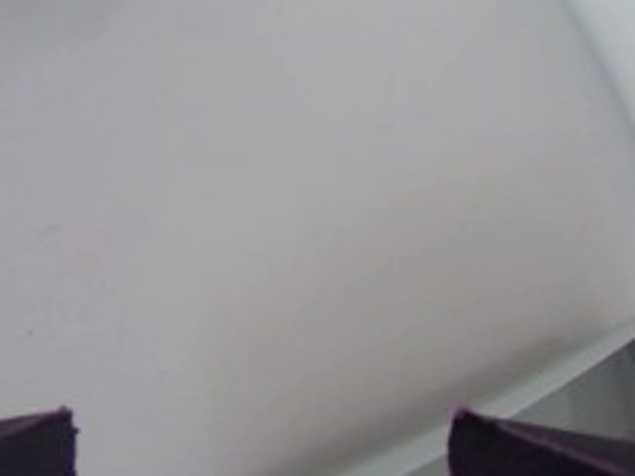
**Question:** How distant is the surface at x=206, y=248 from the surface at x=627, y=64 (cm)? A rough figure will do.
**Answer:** 57 cm.

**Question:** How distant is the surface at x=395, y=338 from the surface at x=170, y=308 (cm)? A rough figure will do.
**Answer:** 11 cm.

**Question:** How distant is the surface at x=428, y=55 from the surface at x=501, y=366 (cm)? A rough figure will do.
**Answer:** 20 cm.

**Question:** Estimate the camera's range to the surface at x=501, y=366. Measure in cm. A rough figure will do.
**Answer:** 35 cm.

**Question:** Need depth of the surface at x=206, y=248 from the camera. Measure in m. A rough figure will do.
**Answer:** 0.26 m.

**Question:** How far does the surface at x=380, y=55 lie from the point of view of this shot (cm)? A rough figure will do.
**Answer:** 39 cm.

